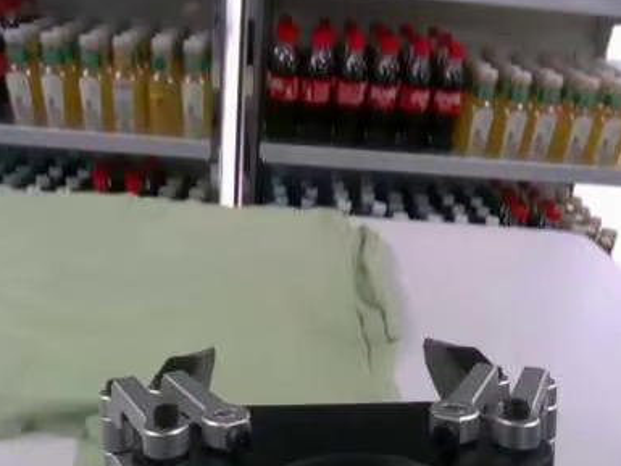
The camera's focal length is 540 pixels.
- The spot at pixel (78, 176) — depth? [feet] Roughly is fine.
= 4
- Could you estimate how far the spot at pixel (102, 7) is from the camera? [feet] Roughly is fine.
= 4
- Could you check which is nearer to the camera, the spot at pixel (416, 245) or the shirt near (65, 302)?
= shirt near (65, 302)
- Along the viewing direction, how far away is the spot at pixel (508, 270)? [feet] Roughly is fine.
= 2
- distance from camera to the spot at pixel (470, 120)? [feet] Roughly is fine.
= 4
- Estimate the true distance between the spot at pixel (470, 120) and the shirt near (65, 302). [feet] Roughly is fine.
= 3
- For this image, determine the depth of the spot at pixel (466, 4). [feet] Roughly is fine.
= 5
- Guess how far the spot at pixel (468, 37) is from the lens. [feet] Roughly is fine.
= 5
